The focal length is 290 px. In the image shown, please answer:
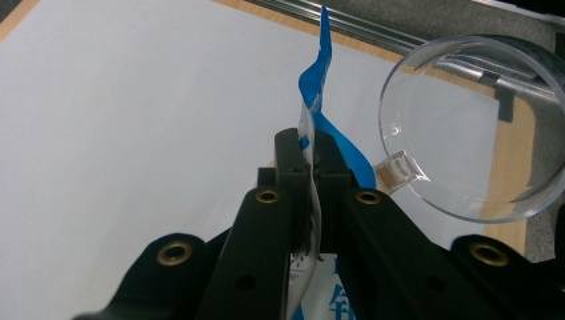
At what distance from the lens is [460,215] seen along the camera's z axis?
0.130 metres

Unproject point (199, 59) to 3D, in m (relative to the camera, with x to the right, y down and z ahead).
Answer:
(-0.086, -0.105, 0.299)

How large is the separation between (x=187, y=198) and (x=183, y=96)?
0.334 feet

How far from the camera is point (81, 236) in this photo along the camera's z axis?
9.31 inches

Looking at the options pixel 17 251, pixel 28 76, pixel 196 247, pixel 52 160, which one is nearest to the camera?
pixel 196 247

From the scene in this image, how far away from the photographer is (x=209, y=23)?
31.5 cm

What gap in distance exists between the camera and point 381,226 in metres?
0.069

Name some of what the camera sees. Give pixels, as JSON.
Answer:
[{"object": "clear round plastic cup", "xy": [467, 126]}]

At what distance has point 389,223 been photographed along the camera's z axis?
69 mm

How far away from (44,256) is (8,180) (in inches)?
3.03

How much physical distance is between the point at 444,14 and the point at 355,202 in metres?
1.411

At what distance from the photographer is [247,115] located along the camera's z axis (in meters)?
0.282

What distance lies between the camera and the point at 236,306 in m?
0.048

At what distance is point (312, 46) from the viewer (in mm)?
313

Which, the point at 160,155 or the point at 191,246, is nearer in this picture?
the point at 191,246

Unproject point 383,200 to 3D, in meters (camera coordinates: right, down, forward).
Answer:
(0.027, 0.011, 0.079)

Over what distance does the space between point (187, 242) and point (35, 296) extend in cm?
24.4

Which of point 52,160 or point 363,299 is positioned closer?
point 363,299
